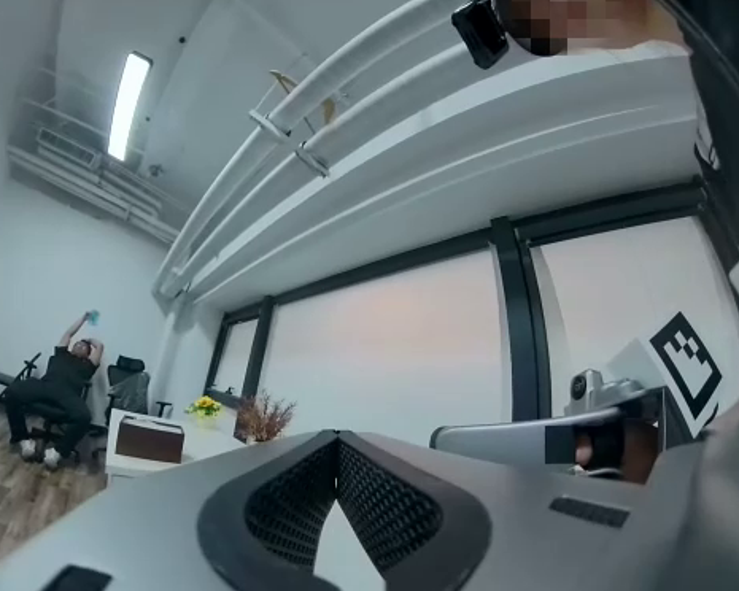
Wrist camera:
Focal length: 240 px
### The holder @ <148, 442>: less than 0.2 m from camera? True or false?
False

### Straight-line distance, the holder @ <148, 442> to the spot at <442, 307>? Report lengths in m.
1.19

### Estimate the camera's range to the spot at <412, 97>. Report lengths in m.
0.73

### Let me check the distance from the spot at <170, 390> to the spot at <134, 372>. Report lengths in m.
0.49

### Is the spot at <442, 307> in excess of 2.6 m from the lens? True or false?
False

